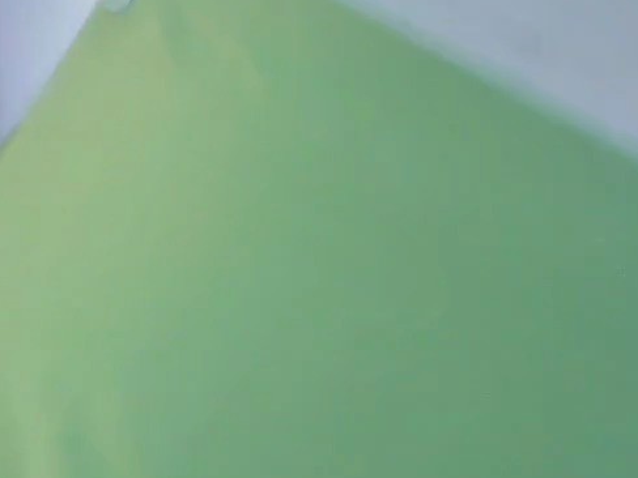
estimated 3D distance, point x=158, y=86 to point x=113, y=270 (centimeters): 14
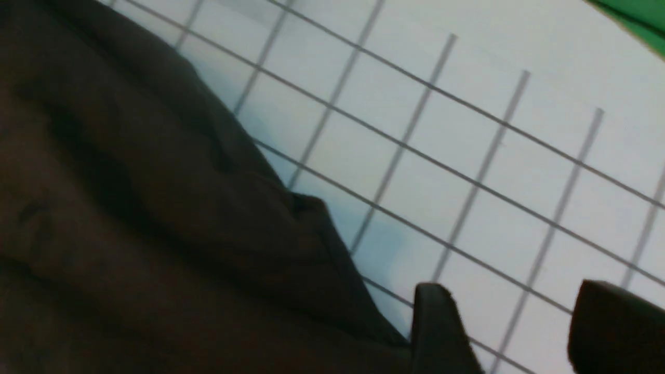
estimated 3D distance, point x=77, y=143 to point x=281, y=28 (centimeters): 13
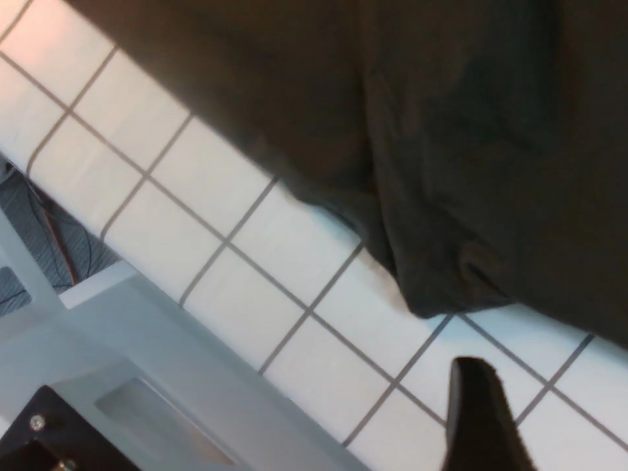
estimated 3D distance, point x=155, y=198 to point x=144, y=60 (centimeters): 6
